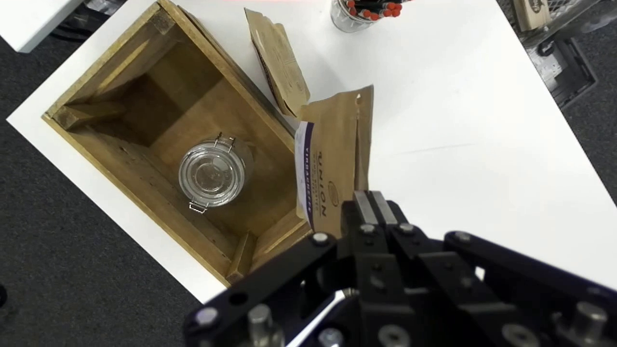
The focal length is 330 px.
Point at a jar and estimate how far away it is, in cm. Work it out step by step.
Location: (215, 171)
Edge pixels: (182, 189), (251, 153)
Size in pixels = sqrt((251 - 182)**2 + (189 - 153)**2) = 78 px
Actual size ~ 12.1 cm
Depth = focal length * actual size / size in pixels = 330 * 12.1 / 78 = 51.2 cm
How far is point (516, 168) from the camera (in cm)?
60.4
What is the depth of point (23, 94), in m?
1.27
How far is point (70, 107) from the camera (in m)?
0.42
